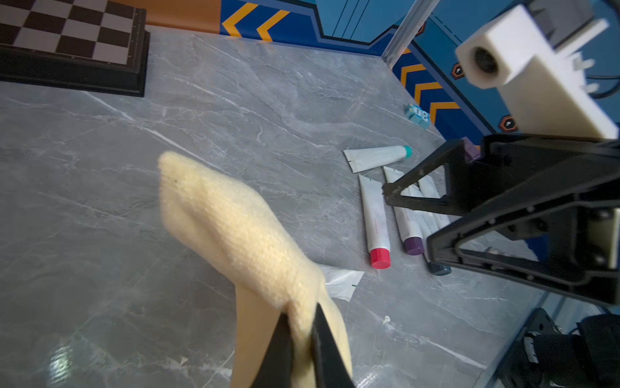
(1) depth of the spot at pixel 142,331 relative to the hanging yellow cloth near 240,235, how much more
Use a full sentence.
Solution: The additional distance from the camera to the spot at pixel 142,331, beyond the hanging yellow cloth near 240,235, is 4.5 inches.
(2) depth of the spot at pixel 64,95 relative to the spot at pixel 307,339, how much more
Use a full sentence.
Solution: The additional distance from the camera to the spot at pixel 64,95, beyond the spot at pixel 307,339, is 7.8 inches.
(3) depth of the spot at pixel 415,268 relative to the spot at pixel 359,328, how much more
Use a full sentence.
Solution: The additional distance from the camera to the spot at pixel 415,268, beyond the spot at pixel 359,328, is 3.3 inches.
